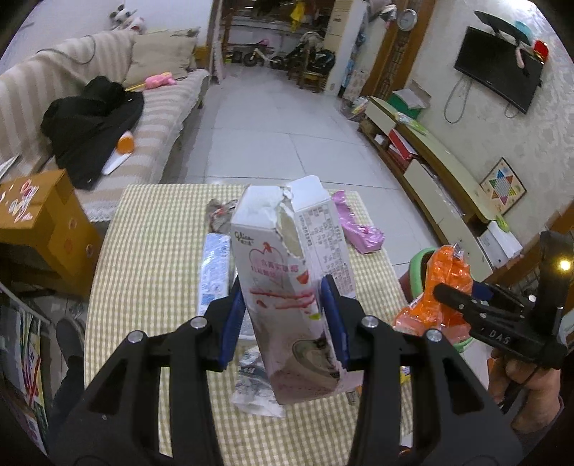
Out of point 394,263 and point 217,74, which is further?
point 217,74

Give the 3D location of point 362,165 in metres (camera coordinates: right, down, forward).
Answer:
(0.584, -0.459, 1.586)

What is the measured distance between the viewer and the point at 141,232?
33.3 cm

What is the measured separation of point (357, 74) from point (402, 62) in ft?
3.219

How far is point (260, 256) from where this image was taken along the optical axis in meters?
0.091

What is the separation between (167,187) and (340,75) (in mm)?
3226

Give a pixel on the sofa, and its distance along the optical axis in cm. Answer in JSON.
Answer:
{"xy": [168, 118], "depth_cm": 73.3}

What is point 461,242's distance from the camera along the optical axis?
3.283 ft

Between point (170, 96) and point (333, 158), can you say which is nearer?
point (170, 96)

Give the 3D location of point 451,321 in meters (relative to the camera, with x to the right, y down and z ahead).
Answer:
(0.176, 0.102, 0.170)

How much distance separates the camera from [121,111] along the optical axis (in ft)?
2.160

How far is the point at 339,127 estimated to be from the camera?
6.586 feet

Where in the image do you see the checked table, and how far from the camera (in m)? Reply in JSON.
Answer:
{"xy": [150, 272], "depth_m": 0.293}

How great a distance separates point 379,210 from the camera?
126.7 cm

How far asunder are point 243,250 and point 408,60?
2.577 meters

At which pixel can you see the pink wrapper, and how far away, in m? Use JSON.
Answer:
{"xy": [359, 233], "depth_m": 0.402}

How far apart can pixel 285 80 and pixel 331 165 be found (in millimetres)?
2469

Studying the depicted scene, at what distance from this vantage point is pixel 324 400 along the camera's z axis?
0.228 metres

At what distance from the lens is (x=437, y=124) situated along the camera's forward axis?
4.763 feet

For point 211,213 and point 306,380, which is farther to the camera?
point 211,213
